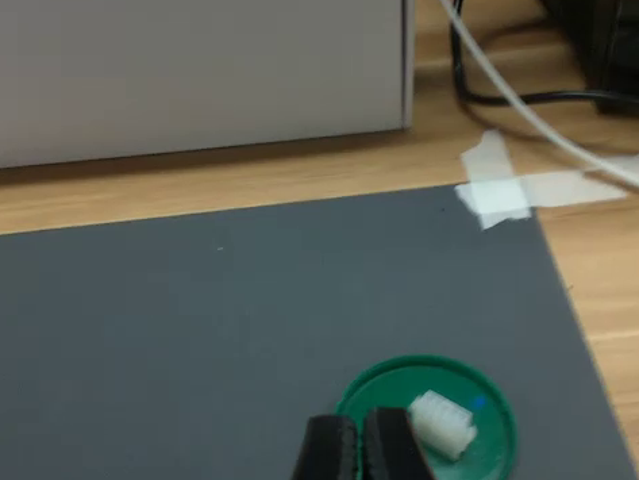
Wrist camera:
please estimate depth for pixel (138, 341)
44.8 cm
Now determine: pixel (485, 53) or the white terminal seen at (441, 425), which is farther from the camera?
pixel (485, 53)
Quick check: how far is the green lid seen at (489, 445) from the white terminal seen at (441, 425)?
2.4 cm
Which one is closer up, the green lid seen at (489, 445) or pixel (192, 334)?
the green lid seen at (489, 445)
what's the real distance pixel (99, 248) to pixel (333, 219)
14.5 cm
